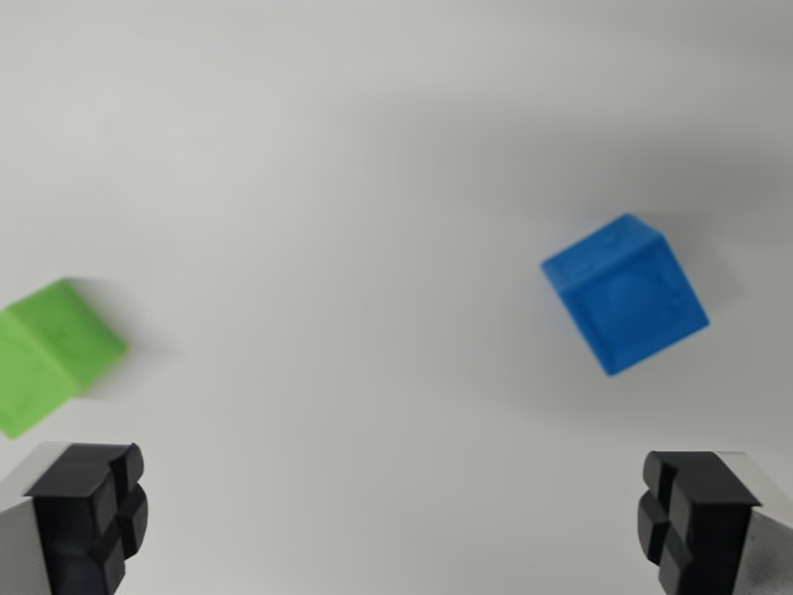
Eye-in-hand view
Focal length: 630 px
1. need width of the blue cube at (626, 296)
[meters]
I'd say 0.054m.
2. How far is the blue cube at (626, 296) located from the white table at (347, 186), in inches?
I get 6.0in.
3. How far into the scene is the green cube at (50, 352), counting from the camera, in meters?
Roughly 0.318m from the viewpoint.
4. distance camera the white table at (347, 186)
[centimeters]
Approximately 33.7cm.
